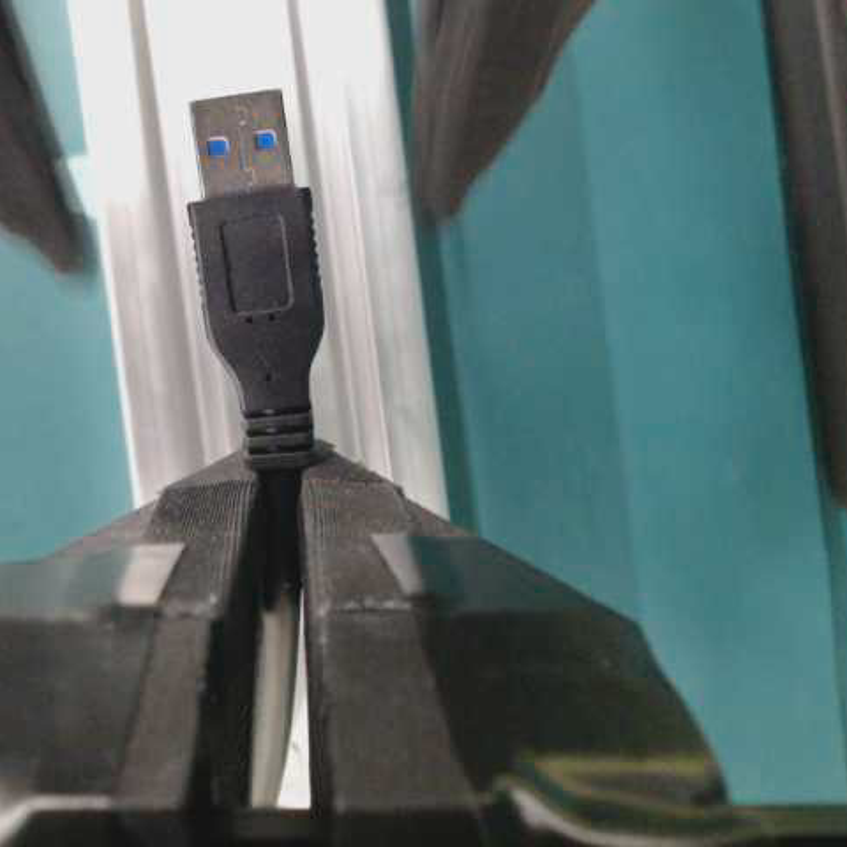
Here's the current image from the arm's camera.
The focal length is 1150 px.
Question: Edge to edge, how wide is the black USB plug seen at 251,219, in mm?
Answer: Somewhere near 14 mm.

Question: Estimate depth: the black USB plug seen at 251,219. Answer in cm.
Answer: It's roughly 14.2 cm from the lens.

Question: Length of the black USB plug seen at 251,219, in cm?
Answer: around 4.7 cm

